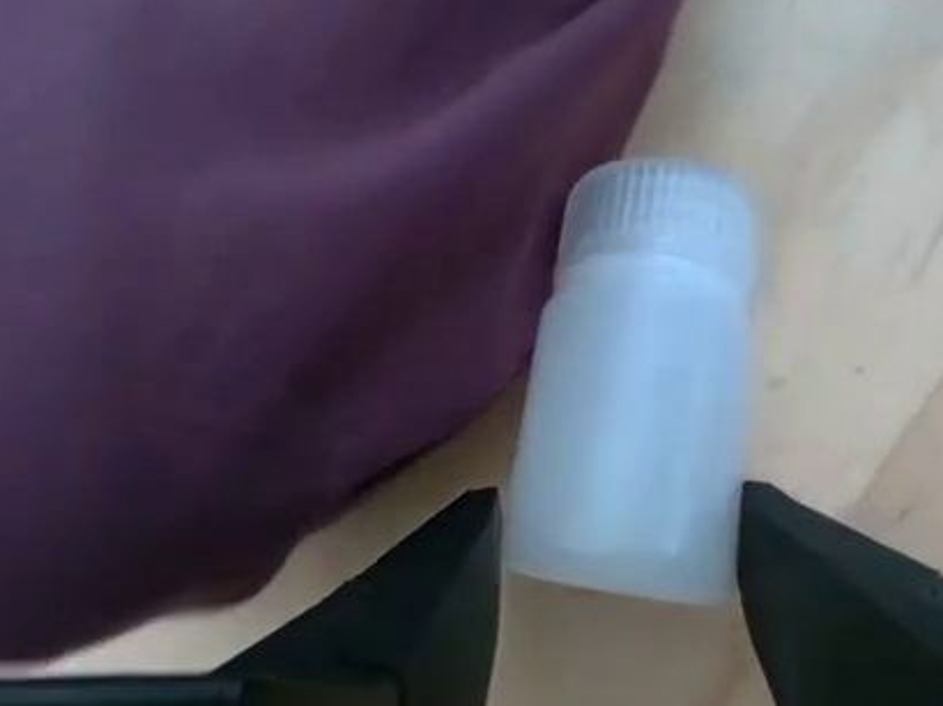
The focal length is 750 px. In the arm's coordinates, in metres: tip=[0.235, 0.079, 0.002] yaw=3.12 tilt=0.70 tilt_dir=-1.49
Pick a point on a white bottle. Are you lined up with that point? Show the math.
White bottle: at (629, 385)
Spot straight below the gripper: (618, 509)
Gap right in the picture ≈ 0.002 m
Gap up in the picture ≈ 0.015 m
Picture right, in the arm's axes = (cos(yaw), sin(yaw)) = (cos(3.12), sin(3.12)) = (-1.000, 0.022)
Picture up, in the arm's axes = (-sin(yaw), cos(yaw)) = (-0.022, -1.000)
Move = gap right * picture right + gap up * picture up = 0.002 * (-1.000, 0.022) + 0.015 * (-0.022, -1.000) = (-0.002, -0.015) m
Goal = tip + move = (0.235, 0.079) + (-0.002, -0.015) = (0.233, 0.064) m
Distance to move = sqrt((-0.002)^2 + (-0.015)^2) = 0.015 m
Lined up (within 0.02 m)? 0.015 < 0.02, so yes
